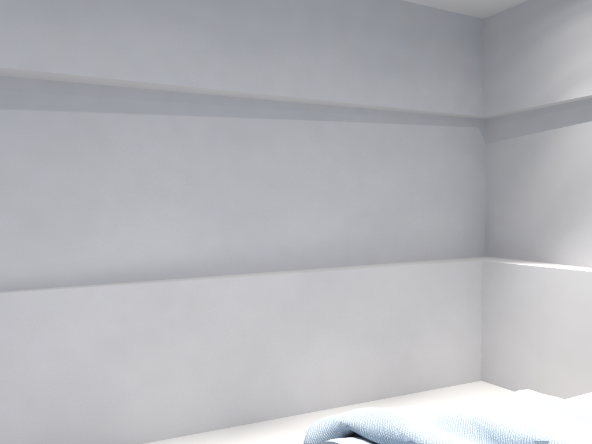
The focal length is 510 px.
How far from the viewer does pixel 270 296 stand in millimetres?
3154

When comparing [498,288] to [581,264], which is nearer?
[581,264]

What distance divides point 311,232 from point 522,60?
195 centimetres

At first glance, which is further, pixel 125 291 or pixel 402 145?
pixel 402 145

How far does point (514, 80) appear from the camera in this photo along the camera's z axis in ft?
12.2

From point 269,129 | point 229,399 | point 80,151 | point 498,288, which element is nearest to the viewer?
point 80,151

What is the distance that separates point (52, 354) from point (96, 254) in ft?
1.83

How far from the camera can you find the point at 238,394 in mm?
3086

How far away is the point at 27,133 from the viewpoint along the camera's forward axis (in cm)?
267

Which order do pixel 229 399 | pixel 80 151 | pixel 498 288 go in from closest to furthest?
pixel 80 151 → pixel 229 399 → pixel 498 288

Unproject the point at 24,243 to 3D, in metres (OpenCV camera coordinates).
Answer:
(-1.41, 0.11, 2.67)

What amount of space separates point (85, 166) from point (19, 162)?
0.32 m

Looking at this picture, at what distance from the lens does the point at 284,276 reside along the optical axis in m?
3.19

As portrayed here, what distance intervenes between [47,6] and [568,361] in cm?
364

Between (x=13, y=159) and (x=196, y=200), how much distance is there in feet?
3.23

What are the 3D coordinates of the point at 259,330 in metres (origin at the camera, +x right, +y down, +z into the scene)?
(-0.22, 0.67, 3.13)

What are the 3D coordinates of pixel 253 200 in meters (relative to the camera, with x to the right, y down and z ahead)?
(-0.27, -0.14, 3.23)

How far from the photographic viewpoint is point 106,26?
2.67 m

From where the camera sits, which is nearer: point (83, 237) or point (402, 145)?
point (83, 237)

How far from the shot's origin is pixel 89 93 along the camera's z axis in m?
2.79

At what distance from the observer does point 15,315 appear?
261 cm

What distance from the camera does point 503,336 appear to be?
367 centimetres

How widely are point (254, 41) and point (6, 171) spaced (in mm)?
1549
